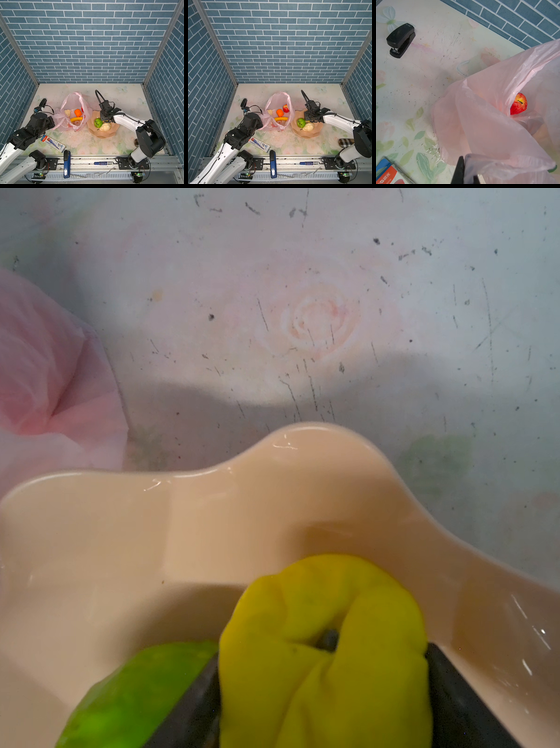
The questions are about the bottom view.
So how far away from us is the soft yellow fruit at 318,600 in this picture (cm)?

It's 8.7 cm away.

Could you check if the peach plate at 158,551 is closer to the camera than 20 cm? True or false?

true

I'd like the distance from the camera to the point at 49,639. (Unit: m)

That's 0.133 m.

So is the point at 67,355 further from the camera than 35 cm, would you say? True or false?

false

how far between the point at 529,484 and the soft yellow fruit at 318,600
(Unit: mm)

It comes to 128 mm.

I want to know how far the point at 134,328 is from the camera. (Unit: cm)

The depth is 18.6 cm.

